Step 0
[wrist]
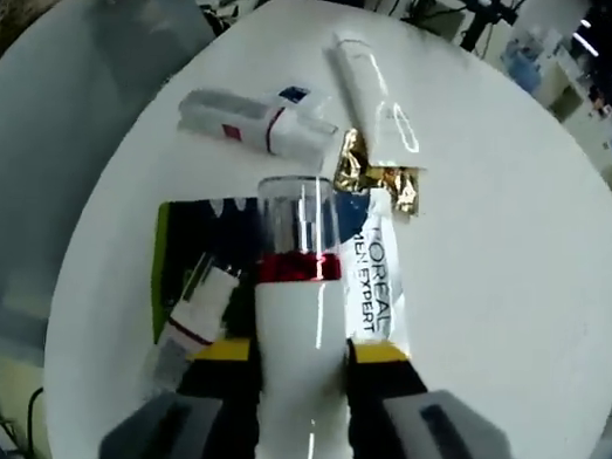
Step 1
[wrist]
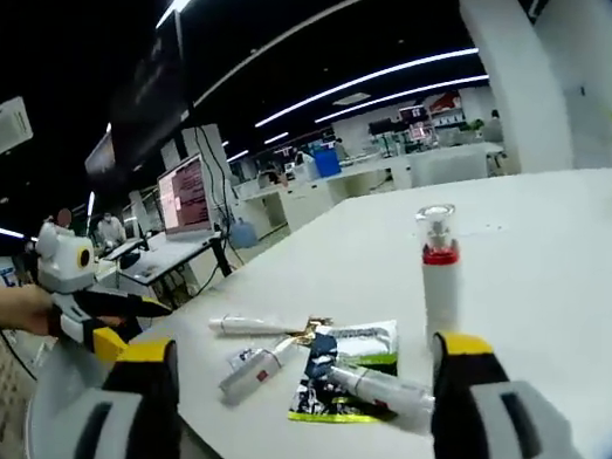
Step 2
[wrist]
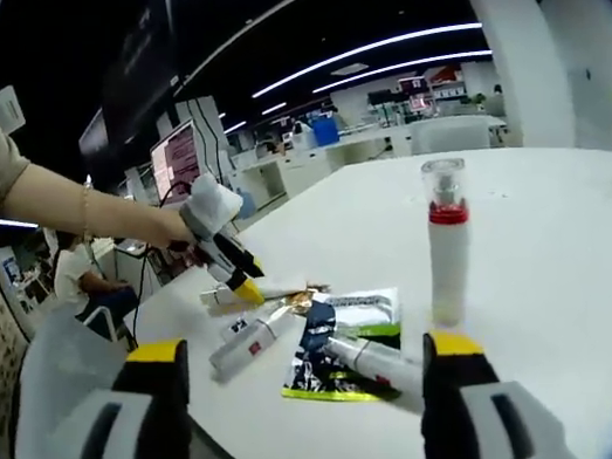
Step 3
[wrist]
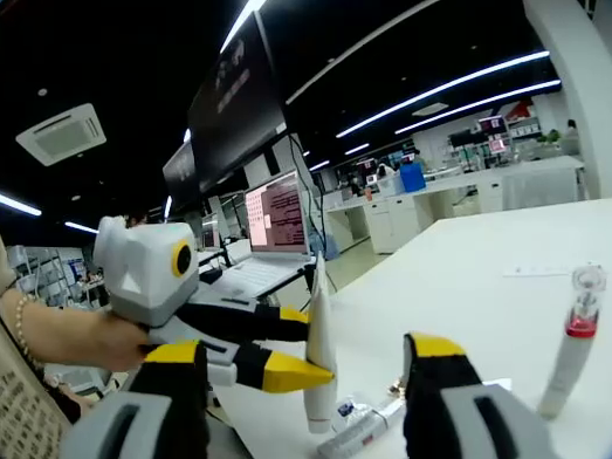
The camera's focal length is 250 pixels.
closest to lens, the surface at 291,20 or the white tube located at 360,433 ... The white tube located at 360,433.
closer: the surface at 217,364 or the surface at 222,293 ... The surface at 217,364.
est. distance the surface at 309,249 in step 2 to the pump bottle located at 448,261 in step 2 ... 324 mm.
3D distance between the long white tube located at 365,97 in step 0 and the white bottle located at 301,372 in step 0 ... 201 mm.
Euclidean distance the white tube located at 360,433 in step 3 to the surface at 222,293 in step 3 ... 217 mm.
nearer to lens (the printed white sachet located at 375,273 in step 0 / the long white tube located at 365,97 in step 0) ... The printed white sachet.
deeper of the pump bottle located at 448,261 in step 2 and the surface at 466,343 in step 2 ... The pump bottle located at 448,261 in step 2.
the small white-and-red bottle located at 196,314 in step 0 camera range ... 101 mm.
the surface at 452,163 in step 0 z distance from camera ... 188 mm.
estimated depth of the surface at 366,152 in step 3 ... 5499 mm.
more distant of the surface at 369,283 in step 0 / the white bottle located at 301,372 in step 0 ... The surface at 369,283 in step 0.
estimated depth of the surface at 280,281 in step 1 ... 562 mm.
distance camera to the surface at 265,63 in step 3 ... 425 mm.
